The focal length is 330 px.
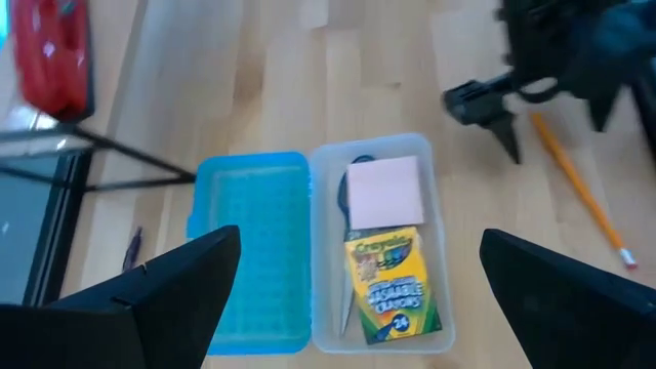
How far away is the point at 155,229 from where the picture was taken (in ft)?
1.456

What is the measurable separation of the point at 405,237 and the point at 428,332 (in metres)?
0.088

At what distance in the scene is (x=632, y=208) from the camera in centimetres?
31.5

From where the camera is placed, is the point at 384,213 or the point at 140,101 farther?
the point at 140,101

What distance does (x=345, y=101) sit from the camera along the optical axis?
1.415 feet

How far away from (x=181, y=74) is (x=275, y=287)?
14.55 inches

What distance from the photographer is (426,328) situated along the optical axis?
29.8 centimetres

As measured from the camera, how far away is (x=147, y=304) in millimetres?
62

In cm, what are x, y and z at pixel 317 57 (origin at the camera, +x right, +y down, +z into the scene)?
(-1.9, -18.2, 46.5)

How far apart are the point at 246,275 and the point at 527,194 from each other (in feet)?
1.047

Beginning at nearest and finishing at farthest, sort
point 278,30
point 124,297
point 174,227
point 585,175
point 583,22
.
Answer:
point 124,297, point 583,22, point 585,175, point 174,227, point 278,30

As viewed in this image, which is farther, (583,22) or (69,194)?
(69,194)

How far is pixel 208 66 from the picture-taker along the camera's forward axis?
0.513 m

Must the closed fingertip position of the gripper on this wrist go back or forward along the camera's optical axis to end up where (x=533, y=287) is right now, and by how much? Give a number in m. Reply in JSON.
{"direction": "back", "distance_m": 0.026}

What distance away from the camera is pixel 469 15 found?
425 millimetres

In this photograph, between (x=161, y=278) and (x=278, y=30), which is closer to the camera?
(x=161, y=278)

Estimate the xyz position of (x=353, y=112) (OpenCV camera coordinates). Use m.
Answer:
(0.028, -0.096, 0.424)

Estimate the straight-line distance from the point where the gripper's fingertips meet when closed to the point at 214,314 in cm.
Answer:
4.9

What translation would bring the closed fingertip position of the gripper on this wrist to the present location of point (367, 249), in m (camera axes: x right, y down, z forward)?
(0.026, 0.042, 0.217)

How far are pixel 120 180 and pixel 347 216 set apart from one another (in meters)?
0.350

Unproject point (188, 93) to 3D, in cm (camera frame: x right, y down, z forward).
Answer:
(-21.8, -14.4, 50.5)

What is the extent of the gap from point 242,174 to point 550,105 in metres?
0.366

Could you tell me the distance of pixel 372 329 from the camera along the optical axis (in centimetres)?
30.7

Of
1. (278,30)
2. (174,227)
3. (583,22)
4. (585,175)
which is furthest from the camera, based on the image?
(278,30)

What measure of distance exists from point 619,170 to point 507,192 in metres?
0.106

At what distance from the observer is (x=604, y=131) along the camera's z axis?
0.342 metres

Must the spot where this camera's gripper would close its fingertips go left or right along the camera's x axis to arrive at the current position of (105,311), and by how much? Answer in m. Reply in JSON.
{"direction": "left", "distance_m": 0.049}
